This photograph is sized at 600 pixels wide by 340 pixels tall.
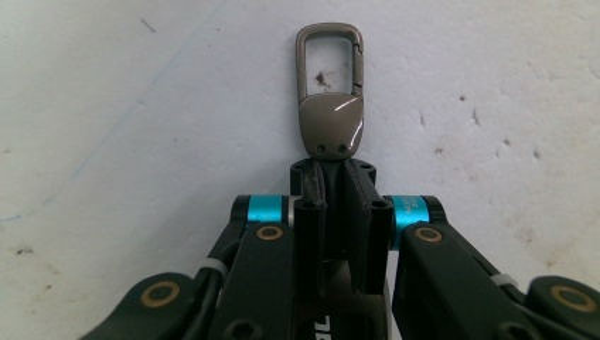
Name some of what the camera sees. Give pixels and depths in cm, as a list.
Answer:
- keychain clip (329,106): 8.6 cm

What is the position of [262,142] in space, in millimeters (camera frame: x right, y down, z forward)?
(-13, -9, 105)

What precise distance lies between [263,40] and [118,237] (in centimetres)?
8.2

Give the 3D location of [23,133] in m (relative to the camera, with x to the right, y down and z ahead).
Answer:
(-0.087, -0.011, 0.096)

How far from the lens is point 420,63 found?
0.352 feet

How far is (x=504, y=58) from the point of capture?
0.11 meters

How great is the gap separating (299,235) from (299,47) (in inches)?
2.37

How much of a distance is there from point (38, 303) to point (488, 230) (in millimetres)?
166

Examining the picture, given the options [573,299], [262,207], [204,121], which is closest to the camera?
[573,299]

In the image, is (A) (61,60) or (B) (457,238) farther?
(A) (61,60)

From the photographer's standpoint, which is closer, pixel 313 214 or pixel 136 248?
pixel 313 214

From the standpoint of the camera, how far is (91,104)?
9.7 cm

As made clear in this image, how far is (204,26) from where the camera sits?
0.318 feet

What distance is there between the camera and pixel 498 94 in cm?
11.2

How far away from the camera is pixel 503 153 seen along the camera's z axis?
0.12m

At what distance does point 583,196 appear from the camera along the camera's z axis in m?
0.12

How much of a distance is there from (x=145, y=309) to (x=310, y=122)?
0.06 m

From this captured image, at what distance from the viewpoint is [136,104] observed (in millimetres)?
98
